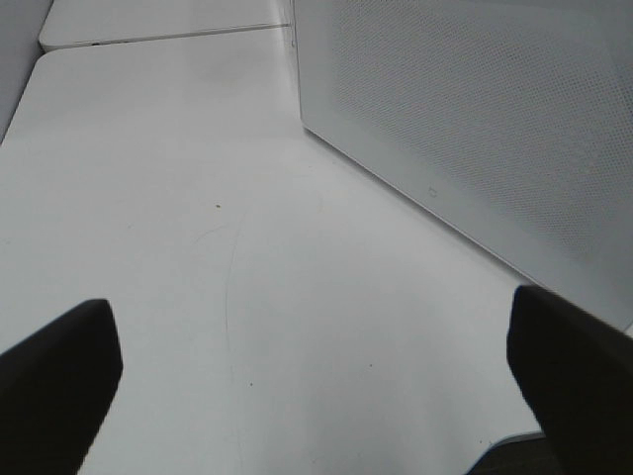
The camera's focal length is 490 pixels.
Let me know the depth of the perforated white panel at pixel x=476, y=129. Use mm. Tell me briefly. Answer: 342mm, roughly.
what depth is the point at x=317, y=139 at
Use mm. Tell me briefly. Answer: 528mm, roughly.
Is the point at x=259, y=148 more remote from the camera than the point at x=513, y=234? Answer: Yes.
Is the point at x=260, y=287 less than 200mm from the camera? Answer: No.
